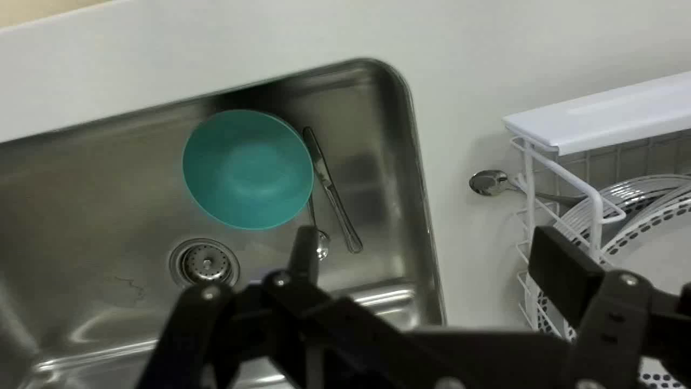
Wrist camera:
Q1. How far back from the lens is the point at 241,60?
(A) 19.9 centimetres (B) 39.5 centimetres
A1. (B)

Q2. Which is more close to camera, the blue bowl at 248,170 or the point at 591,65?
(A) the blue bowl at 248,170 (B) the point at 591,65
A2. (B)

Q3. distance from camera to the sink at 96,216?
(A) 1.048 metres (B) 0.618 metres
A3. (B)

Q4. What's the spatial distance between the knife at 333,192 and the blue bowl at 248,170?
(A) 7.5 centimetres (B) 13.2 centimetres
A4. (B)

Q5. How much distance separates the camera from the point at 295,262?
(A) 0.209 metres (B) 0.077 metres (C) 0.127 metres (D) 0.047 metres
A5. (C)

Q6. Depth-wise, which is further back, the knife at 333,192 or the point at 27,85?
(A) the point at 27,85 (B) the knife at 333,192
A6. (B)

